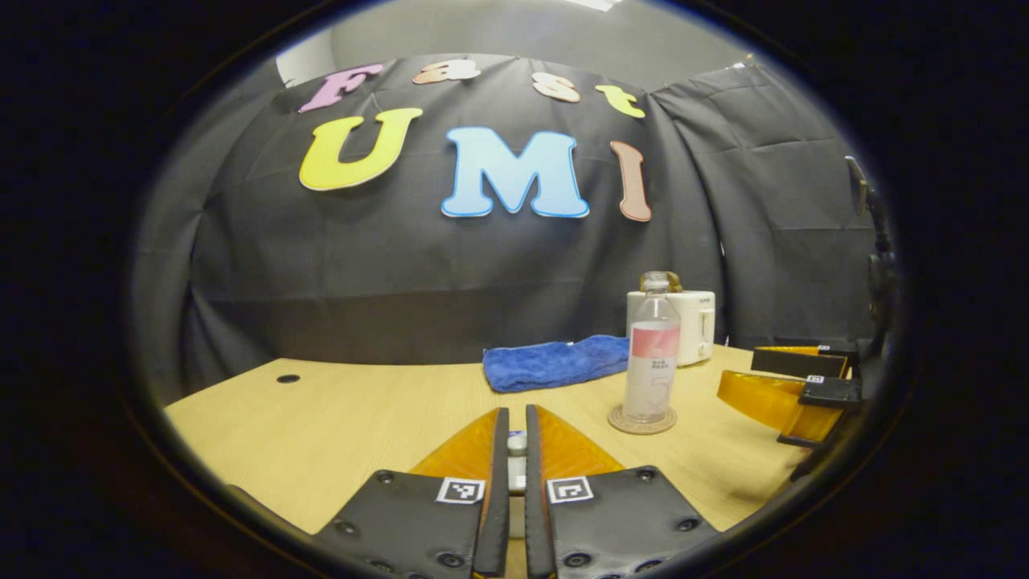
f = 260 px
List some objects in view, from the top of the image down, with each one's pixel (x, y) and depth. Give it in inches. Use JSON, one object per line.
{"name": "blue letter M", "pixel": [547, 157], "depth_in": 23.8}
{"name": "yellow letter U", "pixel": [321, 168], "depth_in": 18.0}
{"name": "brown letter I", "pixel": [633, 205], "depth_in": 27.0}
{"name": "white toaster", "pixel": [695, 310], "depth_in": 16.8}
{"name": "clear plastic bottle", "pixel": [653, 330], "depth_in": 9.9}
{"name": "blue towel", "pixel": [548, 365], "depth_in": 19.7}
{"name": "round cork coaster", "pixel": [616, 418], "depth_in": 11.3}

